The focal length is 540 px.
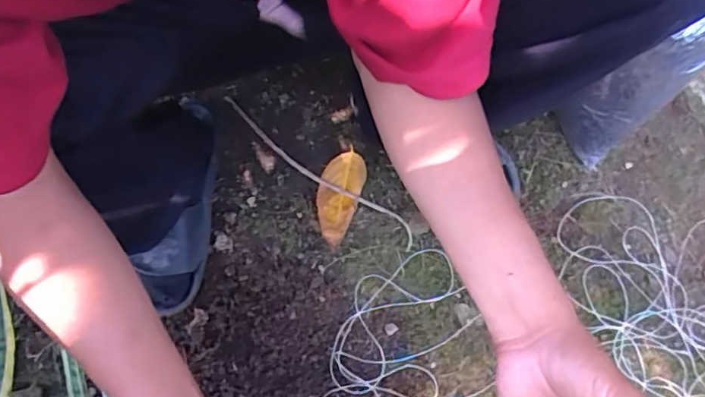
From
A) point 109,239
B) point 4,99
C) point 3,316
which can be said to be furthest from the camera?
point 3,316

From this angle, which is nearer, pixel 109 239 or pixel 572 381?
pixel 572 381

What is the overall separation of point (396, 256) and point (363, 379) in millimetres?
149

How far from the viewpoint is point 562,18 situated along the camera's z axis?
0.335 metres

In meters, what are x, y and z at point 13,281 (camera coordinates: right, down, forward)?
(-0.218, 0.054, 0.344)

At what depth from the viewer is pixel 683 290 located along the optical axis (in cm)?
64.6

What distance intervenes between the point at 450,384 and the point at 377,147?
0.299m

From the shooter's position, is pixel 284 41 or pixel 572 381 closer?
pixel 572 381

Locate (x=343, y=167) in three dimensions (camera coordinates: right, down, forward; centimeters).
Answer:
(-1.1, -3.9, 68.6)

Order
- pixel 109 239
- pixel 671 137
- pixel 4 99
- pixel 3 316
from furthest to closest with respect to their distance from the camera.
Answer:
pixel 671 137 → pixel 3 316 → pixel 109 239 → pixel 4 99

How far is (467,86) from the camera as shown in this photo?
370 mm

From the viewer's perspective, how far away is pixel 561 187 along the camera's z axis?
0.675 m

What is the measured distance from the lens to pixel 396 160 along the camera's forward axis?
397mm

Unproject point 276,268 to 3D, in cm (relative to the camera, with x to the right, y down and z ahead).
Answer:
(-9.4, 8.6, 66.7)

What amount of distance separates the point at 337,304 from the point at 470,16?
1.337ft

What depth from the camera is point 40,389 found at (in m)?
0.621

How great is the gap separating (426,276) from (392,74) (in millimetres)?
341

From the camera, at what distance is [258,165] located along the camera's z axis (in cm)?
69.6

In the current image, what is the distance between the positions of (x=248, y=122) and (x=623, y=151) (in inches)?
18.77

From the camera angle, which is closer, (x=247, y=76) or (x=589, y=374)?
(x=589, y=374)

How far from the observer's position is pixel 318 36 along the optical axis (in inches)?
28.71

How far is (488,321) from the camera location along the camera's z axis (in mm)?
351

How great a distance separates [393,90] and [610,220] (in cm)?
40.6
